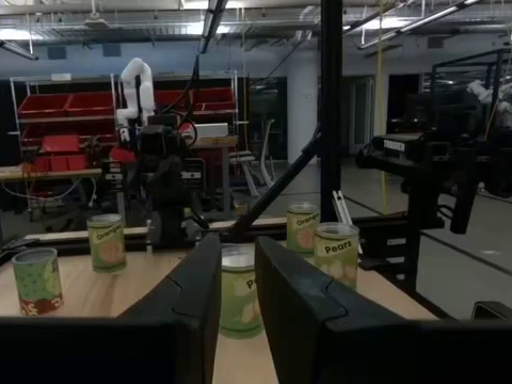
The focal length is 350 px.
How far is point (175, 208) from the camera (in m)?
0.78
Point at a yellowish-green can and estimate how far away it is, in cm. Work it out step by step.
Location: (239, 318)
Edge pixels: (241, 249), (241, 337)
Size in pixels = 337 − 249 = 88 px
Real size ≈ 11.3 cm
Distance = focal length × real size / size in pixels = 350 × 11.3 / 88 = 44.9 cm
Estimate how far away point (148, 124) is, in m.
0.69
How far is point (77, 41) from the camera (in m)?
4.66
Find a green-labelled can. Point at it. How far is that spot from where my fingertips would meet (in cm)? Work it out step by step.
Where the fingertips would meet: pixel (244, 255), depth ≈ 11.0 cm
Green-labelled can: pixel (336, 235), depth ≈ 52.1 cm
Ahead = object depth − fingertip depth = 52.1 − 11.0 = 41.1 cm
Right of the fingertips ≈ 17.7 cm
Down from the fingertips ≈ 4.1 cm
Distance = √(ahead² + right² + down²) = √(41.1² + 17.7² + 4.1²) = 44.9 cm
